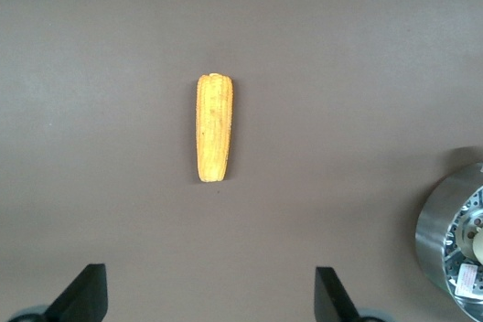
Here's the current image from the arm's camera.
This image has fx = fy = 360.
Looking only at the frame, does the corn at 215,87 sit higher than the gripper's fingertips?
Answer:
Yes.
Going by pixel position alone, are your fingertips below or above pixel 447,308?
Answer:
In the photo, the fingertips are above pixel 447,308.
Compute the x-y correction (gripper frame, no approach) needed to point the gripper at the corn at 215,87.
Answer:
Move 0.016 m left and 0.102 m up.
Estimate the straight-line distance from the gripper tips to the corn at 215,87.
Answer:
My estimate: 0.358 m.
